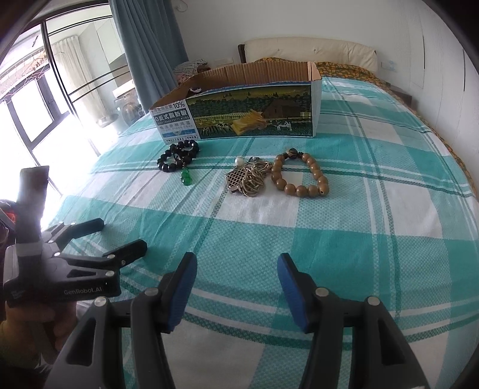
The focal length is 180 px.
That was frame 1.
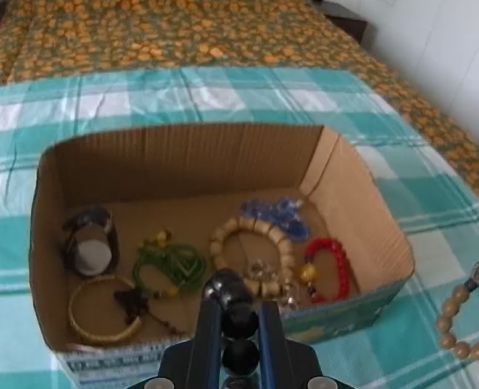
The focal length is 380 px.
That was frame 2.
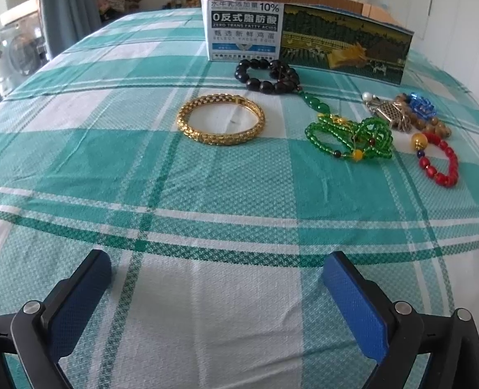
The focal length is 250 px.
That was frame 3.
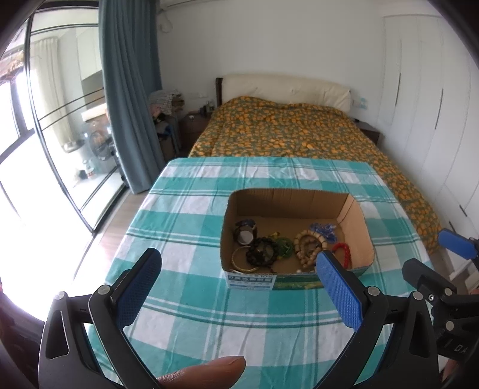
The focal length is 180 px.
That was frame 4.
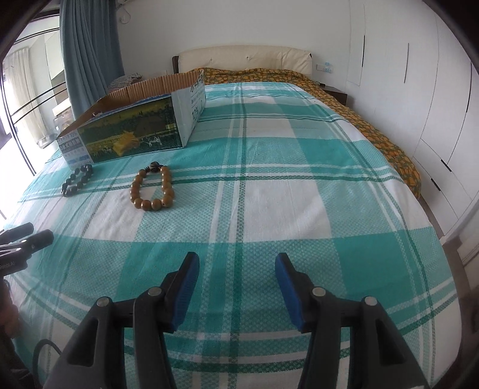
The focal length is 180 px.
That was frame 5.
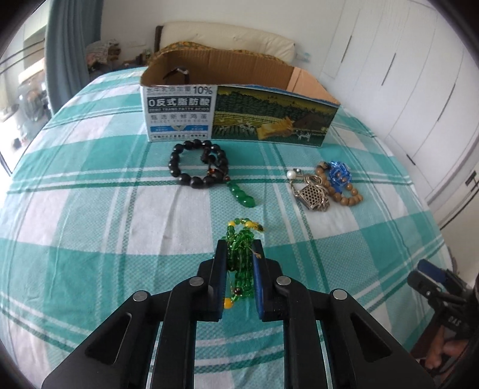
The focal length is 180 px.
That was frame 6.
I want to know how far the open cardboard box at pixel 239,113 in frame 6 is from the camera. 0.21 m
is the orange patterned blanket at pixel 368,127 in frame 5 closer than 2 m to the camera Yes
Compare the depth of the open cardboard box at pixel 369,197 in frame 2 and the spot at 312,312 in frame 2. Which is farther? The open cardboard box at pixel 369,197 in frame 2
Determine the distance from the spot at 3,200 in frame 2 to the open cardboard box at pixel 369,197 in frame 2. 0.39 m
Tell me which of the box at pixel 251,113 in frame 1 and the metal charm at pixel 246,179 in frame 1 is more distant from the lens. The box
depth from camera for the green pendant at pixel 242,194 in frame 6 0.19 m
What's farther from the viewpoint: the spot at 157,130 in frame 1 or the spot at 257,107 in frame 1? The spot at 157,130 in frame 1
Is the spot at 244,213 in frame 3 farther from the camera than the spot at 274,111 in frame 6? No
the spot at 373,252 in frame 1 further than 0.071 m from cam Yes
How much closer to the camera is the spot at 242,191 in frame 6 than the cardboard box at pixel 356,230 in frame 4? 0.16 m
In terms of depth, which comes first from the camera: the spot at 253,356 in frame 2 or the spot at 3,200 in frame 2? The spot at 253,356 in frame 2
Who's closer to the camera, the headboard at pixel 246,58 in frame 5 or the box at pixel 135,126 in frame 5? The box
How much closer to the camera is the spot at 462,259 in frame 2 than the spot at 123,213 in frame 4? 1.17 m
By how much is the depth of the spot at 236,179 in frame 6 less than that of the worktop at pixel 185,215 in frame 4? 0.29 m
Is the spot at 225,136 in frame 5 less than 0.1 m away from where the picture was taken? No
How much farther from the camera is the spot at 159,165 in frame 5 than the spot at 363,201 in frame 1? 0.06 m
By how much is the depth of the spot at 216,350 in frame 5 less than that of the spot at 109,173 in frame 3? 0.06 m
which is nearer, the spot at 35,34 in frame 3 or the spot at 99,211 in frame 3 The spot at 99,211 in frame 3
